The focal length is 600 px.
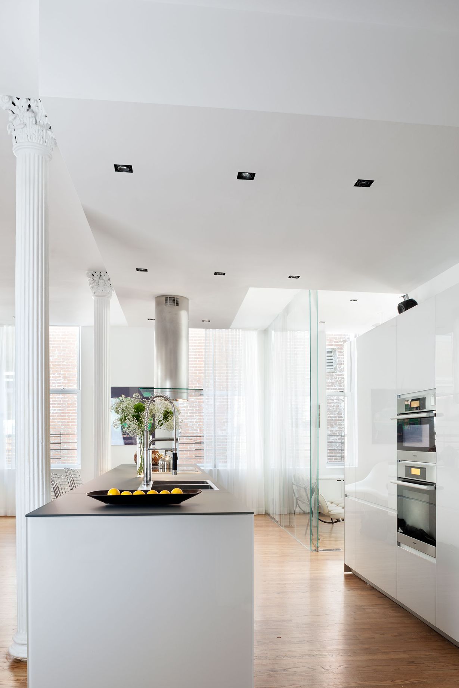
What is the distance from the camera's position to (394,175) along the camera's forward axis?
9.60 ft

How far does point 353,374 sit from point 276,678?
300cm

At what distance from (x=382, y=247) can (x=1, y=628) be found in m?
3.54

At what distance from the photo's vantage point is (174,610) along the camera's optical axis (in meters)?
2.60

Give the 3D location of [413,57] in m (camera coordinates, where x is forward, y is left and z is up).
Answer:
(2.49, -0.77, 1.19)

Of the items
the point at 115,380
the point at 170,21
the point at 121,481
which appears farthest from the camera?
the point at 115,380

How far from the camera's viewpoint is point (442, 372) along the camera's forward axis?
3661 mm

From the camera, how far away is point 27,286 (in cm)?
328

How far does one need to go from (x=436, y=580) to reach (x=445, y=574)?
0.15 m

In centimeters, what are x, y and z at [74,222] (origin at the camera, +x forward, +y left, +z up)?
(494, 127, 100)

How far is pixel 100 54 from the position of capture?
2.32 meters

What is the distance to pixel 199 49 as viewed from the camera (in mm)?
2386

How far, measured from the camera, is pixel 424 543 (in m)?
3.80

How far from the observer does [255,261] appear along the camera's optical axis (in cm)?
448

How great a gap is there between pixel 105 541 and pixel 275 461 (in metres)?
6.02

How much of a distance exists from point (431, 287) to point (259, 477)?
4.82 m

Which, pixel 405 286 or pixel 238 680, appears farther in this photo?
pixel 405 286

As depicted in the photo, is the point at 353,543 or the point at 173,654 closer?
the point at 173,654

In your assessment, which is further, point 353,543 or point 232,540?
point 353,543

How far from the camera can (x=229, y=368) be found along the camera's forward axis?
9.14 meters

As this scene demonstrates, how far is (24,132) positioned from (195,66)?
4.20 ft

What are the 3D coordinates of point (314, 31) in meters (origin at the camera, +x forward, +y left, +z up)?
(2.45, -0.35, 1.27)

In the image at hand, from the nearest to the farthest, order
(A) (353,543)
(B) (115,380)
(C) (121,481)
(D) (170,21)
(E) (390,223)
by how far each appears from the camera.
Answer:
1. (D) (170,21)
2. (E) (390,223)
3. (C) (121,481)
4. (A) (353,543)
5. (B) (115,380)
